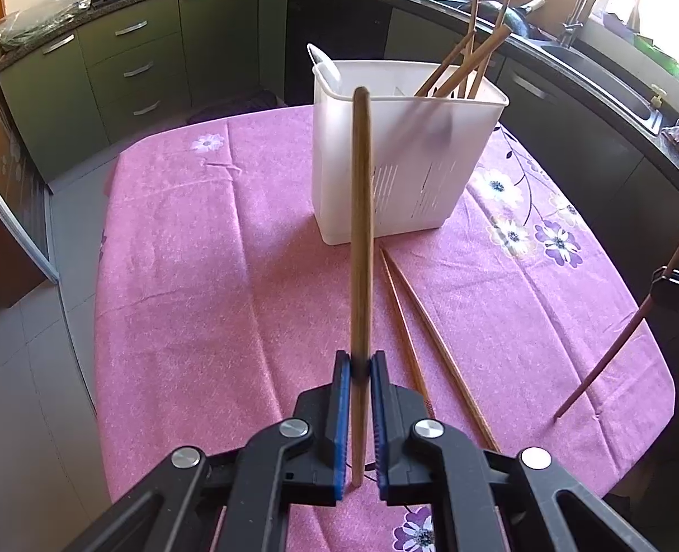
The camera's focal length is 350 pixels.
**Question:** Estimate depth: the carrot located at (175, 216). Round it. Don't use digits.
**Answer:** Not in frame

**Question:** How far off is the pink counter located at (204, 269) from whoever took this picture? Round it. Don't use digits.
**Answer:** Thirty centimetres

